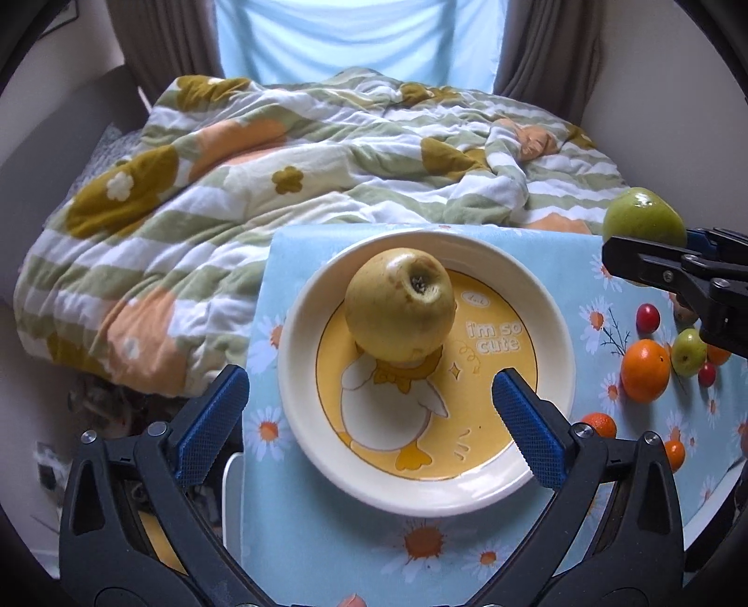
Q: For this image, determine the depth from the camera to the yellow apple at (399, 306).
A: The estimated depth of the yellow apple at (399, 306) from the camera is 15.3 cm.
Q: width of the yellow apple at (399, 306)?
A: The estimated width of the yellow apple at (399, 306) is 6.6 cm.
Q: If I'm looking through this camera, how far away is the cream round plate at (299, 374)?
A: From where the picture was taken, the cream round plate at (299, 374) is about 17.2 cm away.
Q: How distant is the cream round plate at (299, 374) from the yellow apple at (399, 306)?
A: The 3D distance between the yellow apple at (399, 306) and the cream round plate at (299, 374) comes to 7.8 cm.
